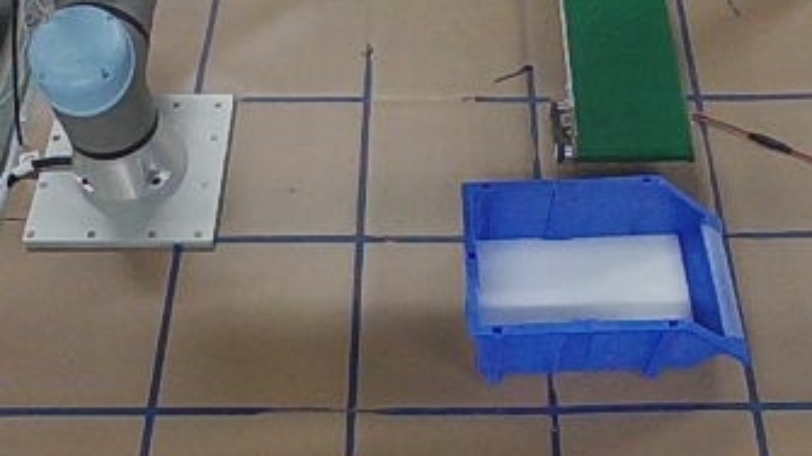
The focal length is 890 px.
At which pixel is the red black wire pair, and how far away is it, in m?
(764, 141), 1.256 m
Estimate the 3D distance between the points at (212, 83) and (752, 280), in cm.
80.9
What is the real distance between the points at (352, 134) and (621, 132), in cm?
37.4
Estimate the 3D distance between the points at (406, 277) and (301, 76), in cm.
38.0
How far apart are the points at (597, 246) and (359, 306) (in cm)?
31.3
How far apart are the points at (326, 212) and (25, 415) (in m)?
0.445
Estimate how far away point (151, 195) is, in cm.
119.0
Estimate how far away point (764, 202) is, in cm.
120.0
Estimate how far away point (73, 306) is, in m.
1.135
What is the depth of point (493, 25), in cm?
136.7
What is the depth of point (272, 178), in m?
1.228
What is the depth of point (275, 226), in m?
1.192
